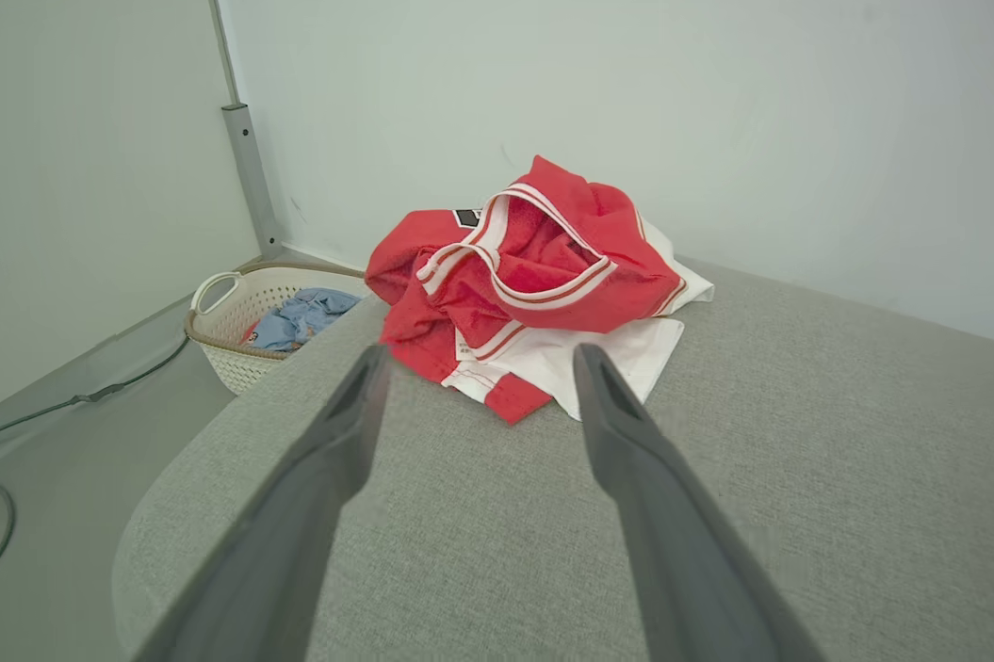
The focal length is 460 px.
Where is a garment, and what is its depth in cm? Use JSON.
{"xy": [534, 285], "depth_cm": 28.0}
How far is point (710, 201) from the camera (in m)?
0.589
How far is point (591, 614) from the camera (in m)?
0.204
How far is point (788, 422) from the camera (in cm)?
27.7
